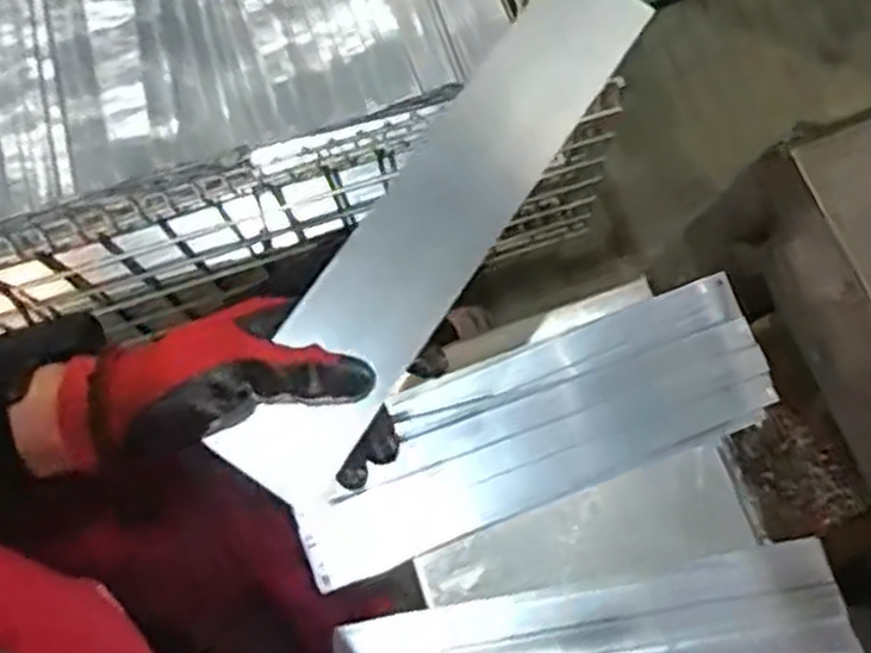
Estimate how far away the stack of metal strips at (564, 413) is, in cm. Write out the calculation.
Edge pixels: (299, 523), (754, 340)
True size ~ 33.6 cm
Size in the image = sqrt((754 - 299)**2 + (523 - 340)**2) = 490 px
Focal length ~ 880 px
Distance from the camera = focal length * true size / size in the image = 880 * 33.6 / 490 = 60.3 cm
